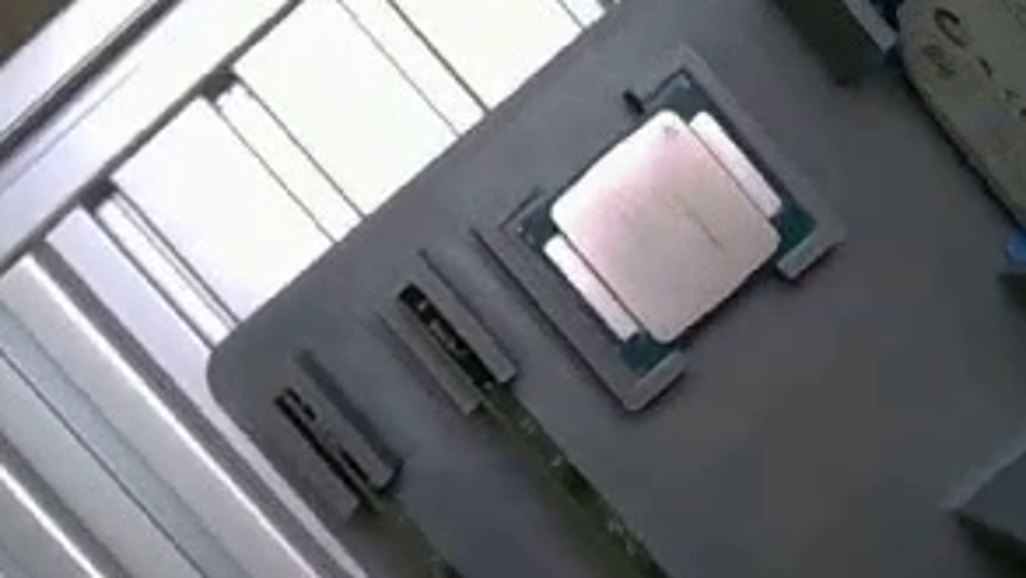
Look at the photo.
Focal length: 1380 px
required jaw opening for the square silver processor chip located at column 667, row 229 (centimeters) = 5
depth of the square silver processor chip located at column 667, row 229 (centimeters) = 31
